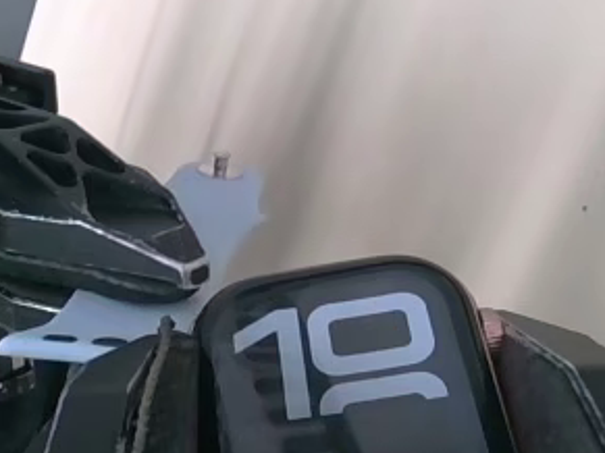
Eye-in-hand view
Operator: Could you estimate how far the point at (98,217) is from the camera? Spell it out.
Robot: One hundred sixteen millimetres
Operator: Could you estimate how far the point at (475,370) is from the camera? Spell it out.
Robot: Eighty-nine millimetres
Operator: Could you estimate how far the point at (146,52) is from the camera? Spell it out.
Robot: Four hundred ten millimetres
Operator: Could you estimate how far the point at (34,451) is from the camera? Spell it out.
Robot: Sixty-eight millimetres
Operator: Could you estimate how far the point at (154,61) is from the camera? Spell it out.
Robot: Three hundred ninety-five millimetres
